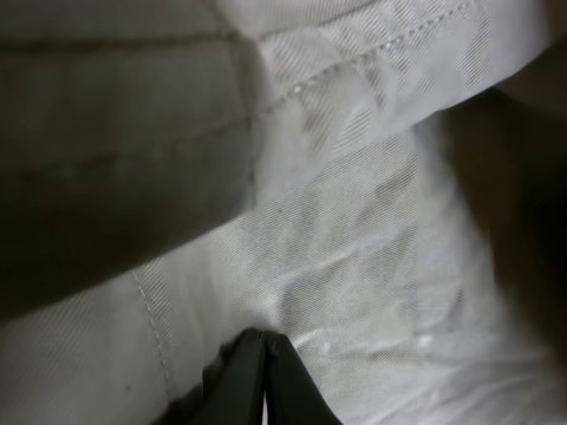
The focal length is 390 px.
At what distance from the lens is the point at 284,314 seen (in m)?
0.105

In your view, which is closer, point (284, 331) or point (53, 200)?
point (53, 200)

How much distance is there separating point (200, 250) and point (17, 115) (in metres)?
0.046

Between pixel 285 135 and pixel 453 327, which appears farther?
pixel 453 327

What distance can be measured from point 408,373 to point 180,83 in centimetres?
12.2

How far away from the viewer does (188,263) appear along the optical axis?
0.090m

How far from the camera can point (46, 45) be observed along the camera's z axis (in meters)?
0.065

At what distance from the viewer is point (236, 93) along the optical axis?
0.084 meters

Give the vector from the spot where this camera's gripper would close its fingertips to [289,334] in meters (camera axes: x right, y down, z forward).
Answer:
(0.007, 0.000, 0.012)

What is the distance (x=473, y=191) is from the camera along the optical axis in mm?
145

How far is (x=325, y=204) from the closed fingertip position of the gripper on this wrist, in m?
0.042

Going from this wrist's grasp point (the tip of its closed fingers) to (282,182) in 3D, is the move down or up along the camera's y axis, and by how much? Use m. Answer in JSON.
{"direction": "up", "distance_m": 0.042}

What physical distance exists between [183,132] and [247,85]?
18mm

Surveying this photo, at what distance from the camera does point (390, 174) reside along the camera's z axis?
0.118 metres

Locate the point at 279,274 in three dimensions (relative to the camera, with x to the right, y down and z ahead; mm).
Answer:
(-1, 17, 104)

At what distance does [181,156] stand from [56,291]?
0.037 m

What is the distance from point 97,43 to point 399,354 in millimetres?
127

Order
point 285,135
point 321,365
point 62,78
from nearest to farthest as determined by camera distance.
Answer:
1. point 62,78
2. point 285,135
3. point 321,365

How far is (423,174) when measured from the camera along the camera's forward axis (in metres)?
0.127

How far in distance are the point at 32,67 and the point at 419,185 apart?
10.9cm

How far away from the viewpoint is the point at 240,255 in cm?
9.8

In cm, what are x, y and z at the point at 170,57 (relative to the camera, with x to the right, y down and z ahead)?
(-2.3, -3.1, 7.6)

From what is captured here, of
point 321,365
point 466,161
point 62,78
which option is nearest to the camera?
point 62,78

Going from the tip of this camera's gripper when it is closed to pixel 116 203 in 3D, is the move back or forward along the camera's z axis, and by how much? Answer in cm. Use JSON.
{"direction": "back", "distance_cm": 1.9}

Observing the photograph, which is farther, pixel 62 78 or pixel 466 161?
pixel 466 161

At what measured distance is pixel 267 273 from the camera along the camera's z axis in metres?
0.102

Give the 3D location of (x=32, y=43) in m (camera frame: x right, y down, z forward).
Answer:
(-0.044, -0.029, 0.064)
